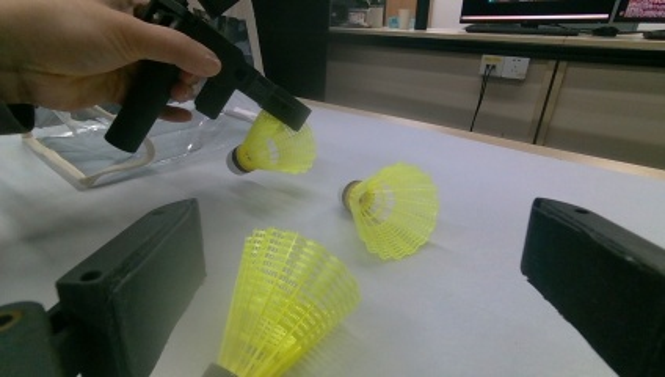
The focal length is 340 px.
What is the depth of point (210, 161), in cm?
37.8
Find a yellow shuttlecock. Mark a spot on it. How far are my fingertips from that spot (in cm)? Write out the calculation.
Where the fingertips would meet: pixel (359, 208), depth ≈ 11.2 cm
Yellow shuttlecock: pixel (275, 148), depth ≈ 30.1 cm
Forward = object depth - fingertip depth = 30.1 - 11.2 = 18.9 cm
Right of the fingertips ≈ -5.9 cm
Down from the fingertips ≈ -4.1 cm
Straight-line distance = √(forward² + right² + down²) = √(18.9² + (-5.9)² + (-4.1)²) = 20.2 cm
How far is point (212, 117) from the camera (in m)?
0.264
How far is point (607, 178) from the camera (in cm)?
34.4
